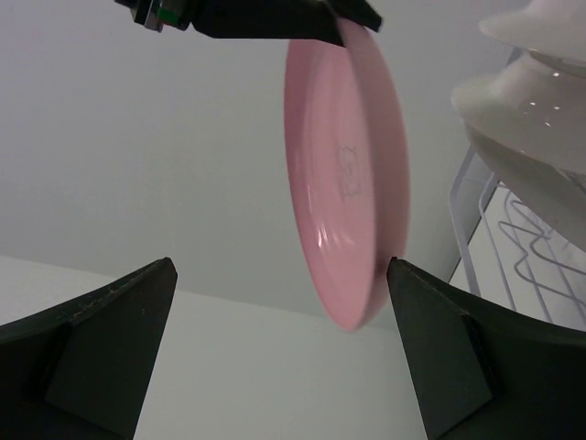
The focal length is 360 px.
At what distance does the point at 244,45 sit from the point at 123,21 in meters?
0.211

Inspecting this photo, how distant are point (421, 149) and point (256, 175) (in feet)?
1.055

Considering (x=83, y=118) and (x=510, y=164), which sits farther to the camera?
(x=83, y=118)

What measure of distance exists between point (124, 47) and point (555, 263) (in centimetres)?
72.5

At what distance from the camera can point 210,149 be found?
28.13 inches

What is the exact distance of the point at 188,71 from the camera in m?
0.631

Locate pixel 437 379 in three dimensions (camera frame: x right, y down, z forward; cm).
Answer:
(3.9, 4.4, 9.8)

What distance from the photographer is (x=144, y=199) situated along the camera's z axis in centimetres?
81.5

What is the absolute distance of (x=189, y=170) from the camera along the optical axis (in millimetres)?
750

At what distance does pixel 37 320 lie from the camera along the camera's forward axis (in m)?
0.085

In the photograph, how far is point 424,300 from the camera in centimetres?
10.6

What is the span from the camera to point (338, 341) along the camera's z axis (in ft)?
2.991

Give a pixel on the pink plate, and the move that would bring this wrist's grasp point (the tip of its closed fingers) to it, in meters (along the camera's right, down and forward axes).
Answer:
(348, 175), offset (0.041, -0.048, 0.088)

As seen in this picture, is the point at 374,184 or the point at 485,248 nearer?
the point at 374,184

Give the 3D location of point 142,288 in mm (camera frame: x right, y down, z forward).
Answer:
(-50, 22, 117)

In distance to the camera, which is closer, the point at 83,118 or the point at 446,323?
the point at 446,323

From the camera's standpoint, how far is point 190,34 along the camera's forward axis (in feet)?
1.938

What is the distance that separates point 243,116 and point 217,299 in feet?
1.726

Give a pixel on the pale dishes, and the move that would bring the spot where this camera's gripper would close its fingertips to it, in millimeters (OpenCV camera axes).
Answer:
(540, 110), offset (161, -88, 75)
